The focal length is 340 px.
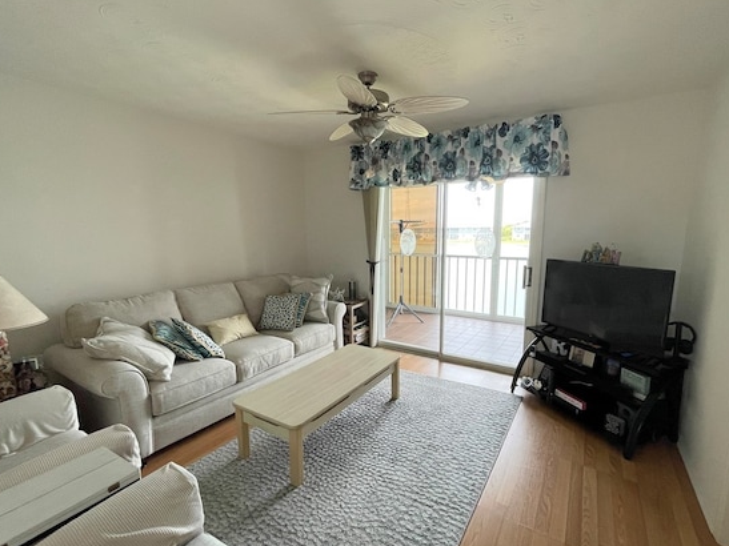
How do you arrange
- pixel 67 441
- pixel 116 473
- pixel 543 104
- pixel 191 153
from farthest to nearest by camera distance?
pixel 191 153 → pixel 543 104 → pixel 67 441 → pixel 116 473

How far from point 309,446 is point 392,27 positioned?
2.43 m

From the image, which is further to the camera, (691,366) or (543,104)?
(543,104)

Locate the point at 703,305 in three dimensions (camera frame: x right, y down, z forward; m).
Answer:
(2.06, 0.20, 1.92)

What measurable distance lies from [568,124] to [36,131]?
389cm

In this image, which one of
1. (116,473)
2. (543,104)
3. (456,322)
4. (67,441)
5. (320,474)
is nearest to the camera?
(116,473)

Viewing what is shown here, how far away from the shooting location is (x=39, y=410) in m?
1.65

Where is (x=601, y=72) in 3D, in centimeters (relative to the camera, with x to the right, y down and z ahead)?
(149, -125, 207)

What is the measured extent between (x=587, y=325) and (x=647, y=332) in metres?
0.39

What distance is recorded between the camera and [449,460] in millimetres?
2024

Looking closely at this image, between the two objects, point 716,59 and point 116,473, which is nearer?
point 116,473

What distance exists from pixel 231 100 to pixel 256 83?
44 centimetres

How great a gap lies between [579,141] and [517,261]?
208 cm

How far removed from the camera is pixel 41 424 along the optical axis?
5.33 ft

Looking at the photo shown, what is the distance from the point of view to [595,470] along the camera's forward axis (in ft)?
6.17

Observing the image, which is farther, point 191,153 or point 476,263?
point 476,263

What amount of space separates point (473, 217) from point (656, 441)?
10.4ft

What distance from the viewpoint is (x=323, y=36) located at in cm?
178

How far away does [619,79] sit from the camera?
216cm

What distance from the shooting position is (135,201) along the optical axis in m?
2.93

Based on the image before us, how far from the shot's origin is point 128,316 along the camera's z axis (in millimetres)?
2629

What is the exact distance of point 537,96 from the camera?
2.47 meters

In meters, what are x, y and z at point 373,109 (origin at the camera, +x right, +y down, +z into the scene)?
(0.06, -0.94, 1.99)
